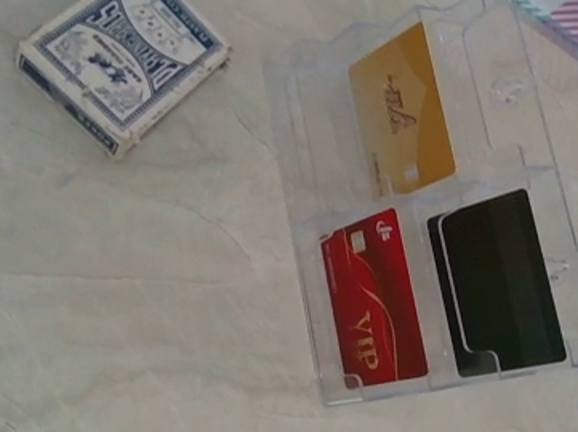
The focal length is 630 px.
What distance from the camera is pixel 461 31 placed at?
1.132 feet

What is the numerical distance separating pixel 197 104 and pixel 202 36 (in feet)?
0.116

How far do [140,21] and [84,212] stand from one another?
0.102 metres

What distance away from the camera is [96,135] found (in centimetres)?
30.9

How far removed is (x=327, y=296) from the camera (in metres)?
0.346

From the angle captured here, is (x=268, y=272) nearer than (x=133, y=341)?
No

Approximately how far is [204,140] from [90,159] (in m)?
0.062

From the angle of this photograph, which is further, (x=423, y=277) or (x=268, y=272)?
(x=268, y=272)

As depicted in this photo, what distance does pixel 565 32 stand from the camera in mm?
558

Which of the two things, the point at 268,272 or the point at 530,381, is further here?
the point at 530,381

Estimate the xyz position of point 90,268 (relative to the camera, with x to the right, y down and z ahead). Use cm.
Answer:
(-9.2, 2.5, 29.3)

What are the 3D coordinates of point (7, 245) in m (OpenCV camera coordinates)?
(-0.125, 0.013, 0.280)

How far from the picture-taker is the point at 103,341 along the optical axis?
0.933ft

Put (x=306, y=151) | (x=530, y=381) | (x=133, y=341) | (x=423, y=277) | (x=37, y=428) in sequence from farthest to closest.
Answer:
(x=530, y=381) → (x=306, y=151) → (x=423, y=277) → (x=133, y=341) → (x=37, y=428)

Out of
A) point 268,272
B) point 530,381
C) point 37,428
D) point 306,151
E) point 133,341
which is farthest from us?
point 530,381

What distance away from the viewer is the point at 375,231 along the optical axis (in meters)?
0.328

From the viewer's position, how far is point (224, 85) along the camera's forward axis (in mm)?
362

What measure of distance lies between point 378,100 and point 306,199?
0.223ft

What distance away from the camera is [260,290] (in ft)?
1.081

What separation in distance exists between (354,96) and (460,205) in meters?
0.094

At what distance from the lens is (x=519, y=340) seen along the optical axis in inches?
11.61

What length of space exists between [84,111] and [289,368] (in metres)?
0.161

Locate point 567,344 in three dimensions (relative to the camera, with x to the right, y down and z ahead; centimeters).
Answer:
(13.0, 6.0, 28.6)
